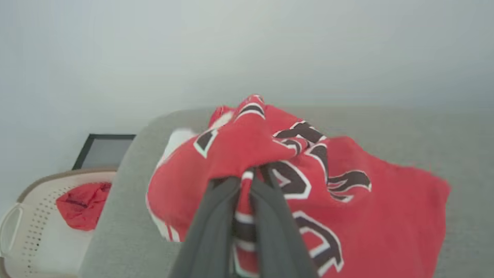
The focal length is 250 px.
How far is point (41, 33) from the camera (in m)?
0.478
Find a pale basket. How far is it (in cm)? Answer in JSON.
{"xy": [10, 232], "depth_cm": 56.0}
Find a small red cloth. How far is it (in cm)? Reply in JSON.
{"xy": [81, 203], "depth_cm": 57.4}
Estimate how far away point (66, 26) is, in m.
0.460
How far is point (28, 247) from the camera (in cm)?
56.3
